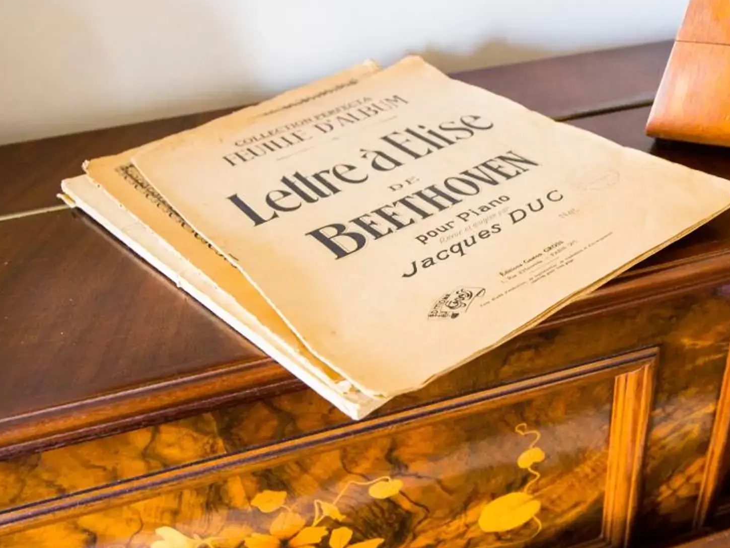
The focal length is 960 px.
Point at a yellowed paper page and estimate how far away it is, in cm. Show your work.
Pixel: (420, 216)
Opposite edges: (148, 180), (727, 207)
Size in the image = √((727 - 148)² + (207 - 180)²) = 580 px
Real size ≈ 28.8 cm
Depth = focal length × real size / size in the image = 960 × 28.8 / 580 = 47.7 cm
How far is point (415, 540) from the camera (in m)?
0.496
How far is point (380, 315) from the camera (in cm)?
41.2
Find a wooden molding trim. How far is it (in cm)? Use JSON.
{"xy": [724, 421], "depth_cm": 53.3}
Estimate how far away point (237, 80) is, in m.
0.678
